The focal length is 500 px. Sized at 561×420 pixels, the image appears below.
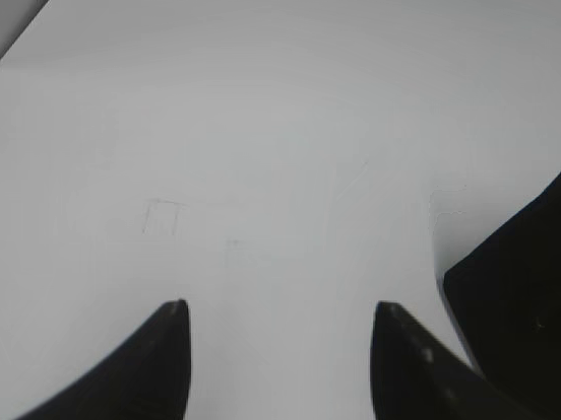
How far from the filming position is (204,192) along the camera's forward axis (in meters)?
0.393

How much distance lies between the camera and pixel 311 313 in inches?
13.15

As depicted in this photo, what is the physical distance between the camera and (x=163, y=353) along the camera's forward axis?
94 mm

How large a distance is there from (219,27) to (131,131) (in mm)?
199

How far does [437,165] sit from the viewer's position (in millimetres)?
452

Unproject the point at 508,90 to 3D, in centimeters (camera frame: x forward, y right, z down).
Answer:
(55.3, 25.0, -13.1)

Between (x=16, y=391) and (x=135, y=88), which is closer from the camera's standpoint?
(x=16, y=391)

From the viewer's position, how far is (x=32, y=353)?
0.292 meters

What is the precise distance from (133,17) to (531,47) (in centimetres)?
47.8

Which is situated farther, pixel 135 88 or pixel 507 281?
pixel 135 88

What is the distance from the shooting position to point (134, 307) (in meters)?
0.319

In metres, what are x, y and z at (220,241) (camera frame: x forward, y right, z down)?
(0.363, -0.044, 0.023)

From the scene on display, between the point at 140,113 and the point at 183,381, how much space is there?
0.371 metres

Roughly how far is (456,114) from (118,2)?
0.393 m

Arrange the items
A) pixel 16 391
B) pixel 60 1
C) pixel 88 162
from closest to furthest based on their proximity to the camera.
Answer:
pixel 16 391
pixel 88 162
pixel 60 1

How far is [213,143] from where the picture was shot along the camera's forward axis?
0.431 meters

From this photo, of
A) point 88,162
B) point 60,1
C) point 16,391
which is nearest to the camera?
point 16,391

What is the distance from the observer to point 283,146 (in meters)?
0.441

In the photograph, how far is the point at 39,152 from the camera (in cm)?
39.7

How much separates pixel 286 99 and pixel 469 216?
20.1cm

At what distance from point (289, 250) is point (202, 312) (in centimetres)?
8.1

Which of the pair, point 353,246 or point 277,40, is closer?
point 353,246

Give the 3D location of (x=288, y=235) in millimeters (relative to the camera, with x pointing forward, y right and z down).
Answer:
(375, 6, 20)
